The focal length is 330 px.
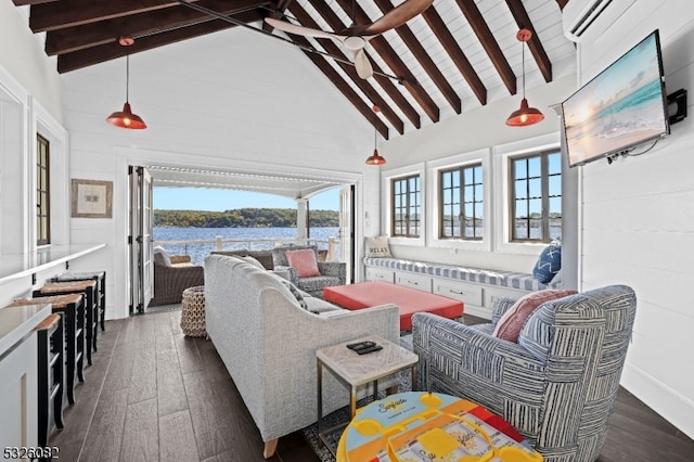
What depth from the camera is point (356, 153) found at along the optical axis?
659 cm

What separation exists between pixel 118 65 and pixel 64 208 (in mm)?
2009

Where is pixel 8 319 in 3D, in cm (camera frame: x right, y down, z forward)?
(-102, 27, 100)

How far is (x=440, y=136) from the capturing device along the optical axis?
5680mm

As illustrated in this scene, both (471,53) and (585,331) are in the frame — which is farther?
(471,53)

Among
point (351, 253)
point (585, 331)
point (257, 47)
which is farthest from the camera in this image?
point (351, 253)

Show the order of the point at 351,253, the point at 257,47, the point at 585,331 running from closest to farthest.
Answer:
the point at 585,331
the point at 257,47
the point at 351,253

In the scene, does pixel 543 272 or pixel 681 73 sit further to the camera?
pixel 543 272

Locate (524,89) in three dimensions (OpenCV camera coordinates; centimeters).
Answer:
(230, -184, 433)

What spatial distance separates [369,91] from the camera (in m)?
6.01

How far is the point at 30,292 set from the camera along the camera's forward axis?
2.83 m

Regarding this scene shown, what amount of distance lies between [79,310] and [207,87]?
12.3 feet

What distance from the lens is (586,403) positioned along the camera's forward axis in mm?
1410

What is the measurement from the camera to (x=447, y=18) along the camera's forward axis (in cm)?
422

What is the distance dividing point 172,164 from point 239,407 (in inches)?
148

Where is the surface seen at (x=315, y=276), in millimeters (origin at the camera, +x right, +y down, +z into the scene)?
(-510, 718, 5320)

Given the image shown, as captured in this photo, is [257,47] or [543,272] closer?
[543,272]

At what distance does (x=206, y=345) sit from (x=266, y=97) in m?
4.03

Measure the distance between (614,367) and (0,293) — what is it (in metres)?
3.77

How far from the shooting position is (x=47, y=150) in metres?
3.89

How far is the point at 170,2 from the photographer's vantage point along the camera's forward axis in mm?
3350

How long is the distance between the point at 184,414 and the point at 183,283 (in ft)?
11.0

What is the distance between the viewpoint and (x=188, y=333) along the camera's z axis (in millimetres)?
3561
